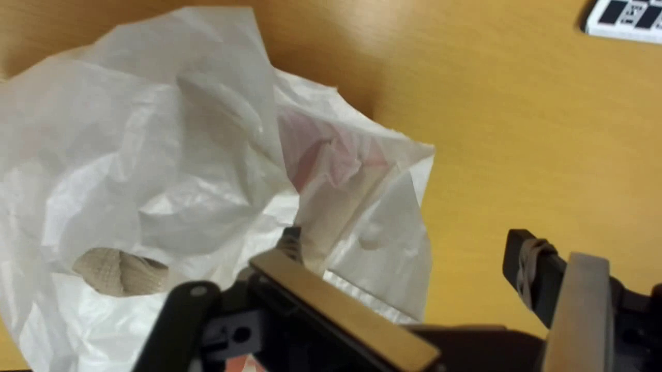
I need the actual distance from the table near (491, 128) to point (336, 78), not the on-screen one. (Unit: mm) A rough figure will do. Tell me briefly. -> Around 185 mm, point to point.
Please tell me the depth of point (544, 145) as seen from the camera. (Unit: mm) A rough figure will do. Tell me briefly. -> 441 mm or so.
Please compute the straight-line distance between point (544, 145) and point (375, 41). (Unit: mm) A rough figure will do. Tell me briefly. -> Around 256 mm, point to point.
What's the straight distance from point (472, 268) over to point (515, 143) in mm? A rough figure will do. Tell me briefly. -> 258 mm
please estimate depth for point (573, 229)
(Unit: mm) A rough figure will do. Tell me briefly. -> Estimated at 582 mm.
